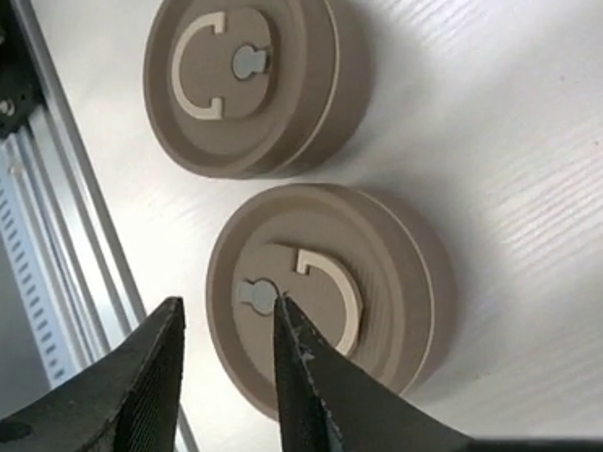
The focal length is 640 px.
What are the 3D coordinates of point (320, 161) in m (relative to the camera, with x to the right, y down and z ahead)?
(0.009, -0.035, 0.348)

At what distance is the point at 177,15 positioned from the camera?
0.344m

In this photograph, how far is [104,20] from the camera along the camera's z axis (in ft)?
1.543

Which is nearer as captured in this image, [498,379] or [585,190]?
[585,190]

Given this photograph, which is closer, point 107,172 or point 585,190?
point 585,190

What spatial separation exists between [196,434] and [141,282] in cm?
11.4

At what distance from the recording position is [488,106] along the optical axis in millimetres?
308

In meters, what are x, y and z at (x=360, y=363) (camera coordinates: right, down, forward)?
(0.026, 0.061, 0.287)

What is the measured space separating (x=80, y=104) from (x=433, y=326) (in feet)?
1.116

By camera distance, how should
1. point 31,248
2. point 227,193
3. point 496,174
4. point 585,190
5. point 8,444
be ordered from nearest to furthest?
point 8,444
point 585,190
point 496,174
point 227,193
point 31,248

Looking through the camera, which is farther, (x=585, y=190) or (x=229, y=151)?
(x=229, y=151)

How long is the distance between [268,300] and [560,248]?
0.134 metres

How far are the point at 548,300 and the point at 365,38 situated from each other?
0.161 meters

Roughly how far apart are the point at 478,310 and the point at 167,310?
0.691 feet

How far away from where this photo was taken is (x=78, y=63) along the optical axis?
19.32 inches

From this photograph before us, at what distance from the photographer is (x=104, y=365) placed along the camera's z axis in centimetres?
9.8

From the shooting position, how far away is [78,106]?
491mm

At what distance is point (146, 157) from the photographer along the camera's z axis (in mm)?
447

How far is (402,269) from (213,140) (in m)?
0.124

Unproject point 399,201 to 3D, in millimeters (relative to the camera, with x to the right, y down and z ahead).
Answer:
(49, -12, 330)

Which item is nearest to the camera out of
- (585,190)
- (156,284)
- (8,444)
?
(8,444)

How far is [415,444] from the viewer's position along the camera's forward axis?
71mm

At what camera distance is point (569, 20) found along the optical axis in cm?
28.7
